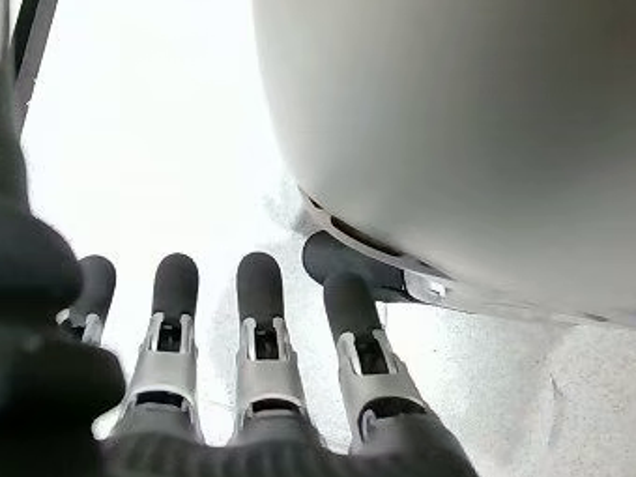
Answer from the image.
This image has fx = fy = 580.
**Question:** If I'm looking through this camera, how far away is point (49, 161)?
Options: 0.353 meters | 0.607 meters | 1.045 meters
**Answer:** 0.607 meters

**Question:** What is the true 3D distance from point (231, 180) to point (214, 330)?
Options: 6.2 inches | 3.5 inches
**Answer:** 6.2 inches

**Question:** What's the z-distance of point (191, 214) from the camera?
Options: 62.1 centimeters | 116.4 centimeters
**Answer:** 62.1 centimeters

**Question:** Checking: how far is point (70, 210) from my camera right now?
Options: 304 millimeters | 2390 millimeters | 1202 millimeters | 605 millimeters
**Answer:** 605 millimeters

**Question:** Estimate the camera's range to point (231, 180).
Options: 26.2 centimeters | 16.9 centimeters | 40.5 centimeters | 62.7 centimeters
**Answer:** 62.7 centimeters

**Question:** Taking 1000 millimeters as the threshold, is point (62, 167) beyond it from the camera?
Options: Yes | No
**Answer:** No

